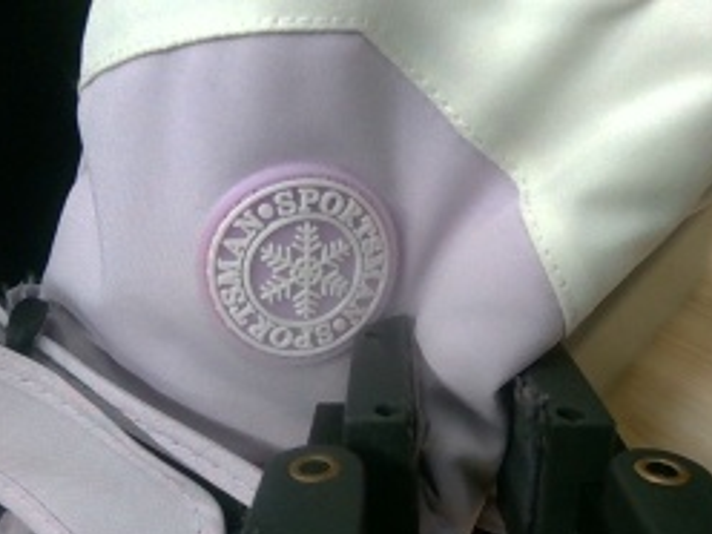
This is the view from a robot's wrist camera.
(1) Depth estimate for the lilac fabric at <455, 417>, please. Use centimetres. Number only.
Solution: 8.6
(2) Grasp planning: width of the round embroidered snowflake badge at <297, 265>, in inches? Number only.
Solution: 1.0
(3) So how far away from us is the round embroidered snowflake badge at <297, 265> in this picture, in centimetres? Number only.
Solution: 8.3
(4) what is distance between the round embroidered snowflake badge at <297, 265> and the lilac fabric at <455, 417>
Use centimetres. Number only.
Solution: 3.0
